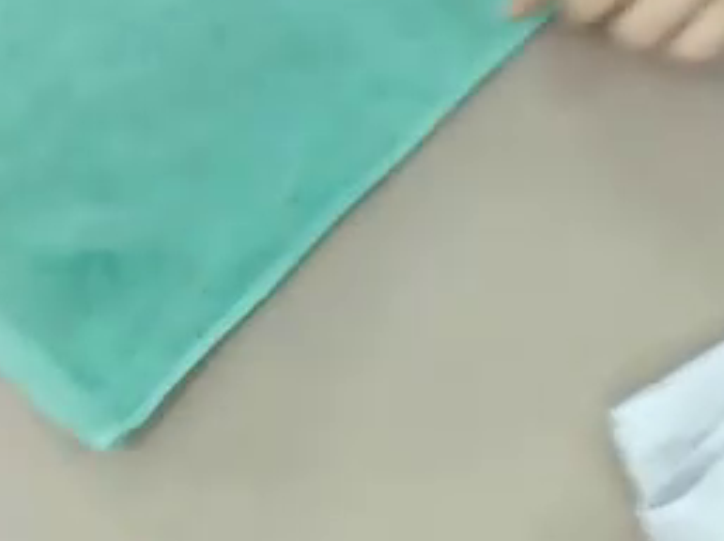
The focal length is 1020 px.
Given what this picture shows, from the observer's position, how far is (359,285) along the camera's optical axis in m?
0.463

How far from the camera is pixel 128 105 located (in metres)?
0.493

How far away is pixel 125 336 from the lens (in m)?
0.467

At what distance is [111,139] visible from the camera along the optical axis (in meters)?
0.489

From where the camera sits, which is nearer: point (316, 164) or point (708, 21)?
point (708, 21)

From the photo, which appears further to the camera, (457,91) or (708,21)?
(457,91)

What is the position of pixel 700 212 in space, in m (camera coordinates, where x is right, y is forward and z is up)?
(0.156, 0.457, 0.028)

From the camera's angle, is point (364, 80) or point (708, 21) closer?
point (708, 21)

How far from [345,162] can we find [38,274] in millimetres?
157

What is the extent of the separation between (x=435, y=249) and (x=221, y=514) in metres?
0.153

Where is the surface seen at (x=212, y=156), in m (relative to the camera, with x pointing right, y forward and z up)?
(-0.071, 0.482, 0.054)

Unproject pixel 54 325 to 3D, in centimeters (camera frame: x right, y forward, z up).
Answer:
(-14.6, 47.1, -2.5)

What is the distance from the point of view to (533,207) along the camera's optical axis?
18.27 inches

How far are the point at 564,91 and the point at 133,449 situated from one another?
0.857 feet

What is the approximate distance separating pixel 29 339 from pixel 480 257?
0.216 metres

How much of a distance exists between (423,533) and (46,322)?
0.202 meters

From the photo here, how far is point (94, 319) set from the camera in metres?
0.470

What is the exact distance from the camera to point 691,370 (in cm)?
43.9

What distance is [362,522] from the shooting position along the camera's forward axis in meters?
0.439

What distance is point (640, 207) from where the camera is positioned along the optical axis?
46.0 cm

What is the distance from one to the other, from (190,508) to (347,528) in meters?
0.072
